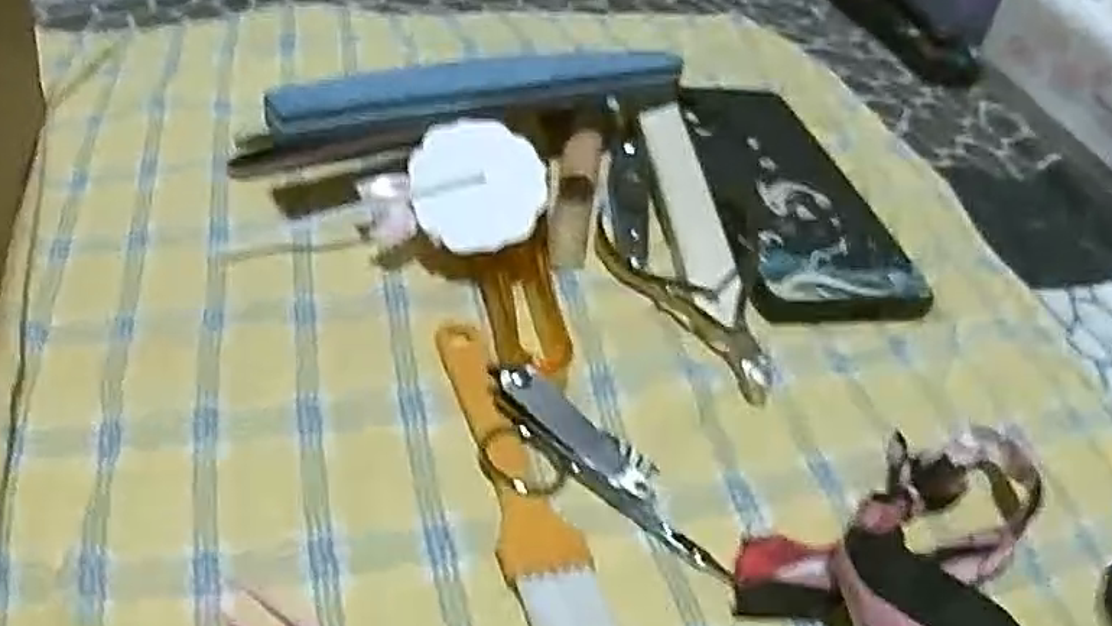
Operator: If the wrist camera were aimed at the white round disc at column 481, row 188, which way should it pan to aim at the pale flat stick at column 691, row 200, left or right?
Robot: right
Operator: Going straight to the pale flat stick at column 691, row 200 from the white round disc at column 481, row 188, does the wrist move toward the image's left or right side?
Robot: right
